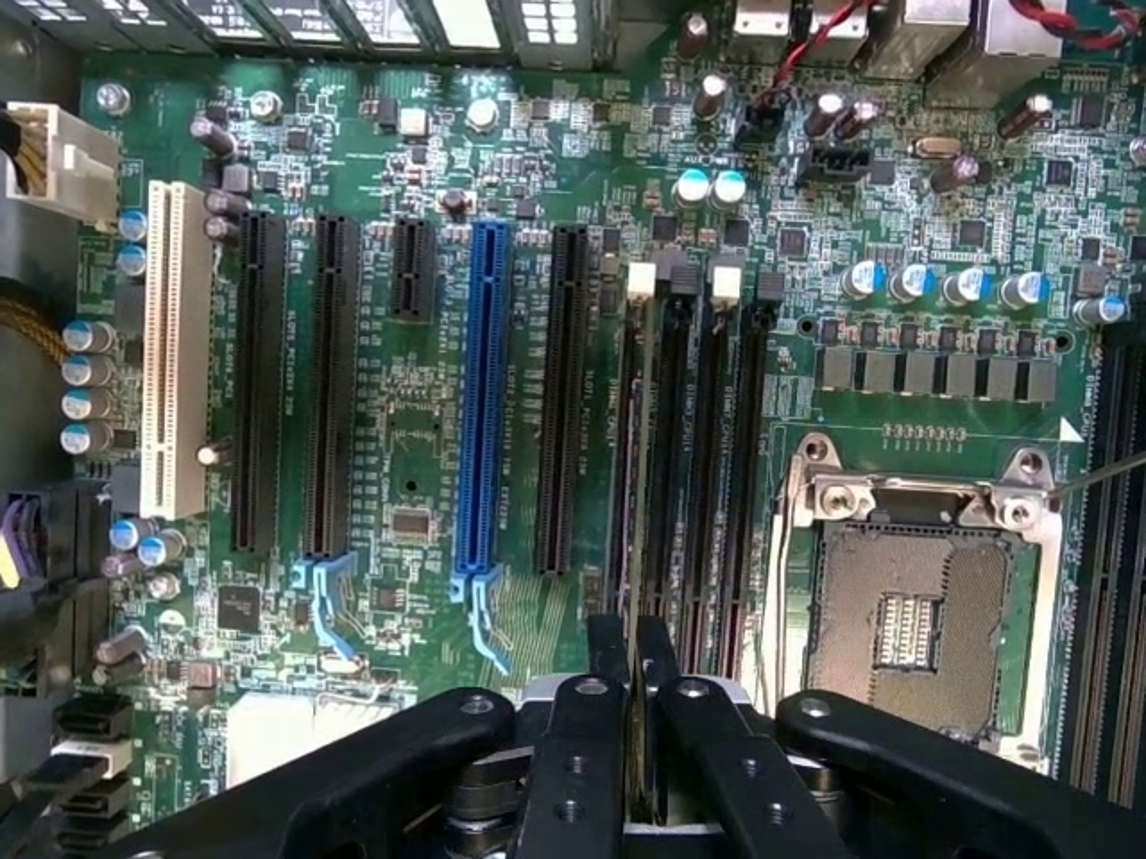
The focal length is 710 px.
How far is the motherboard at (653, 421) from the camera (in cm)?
18.7
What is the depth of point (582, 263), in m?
0.18
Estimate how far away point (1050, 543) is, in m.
0.18
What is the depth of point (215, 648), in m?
0.20
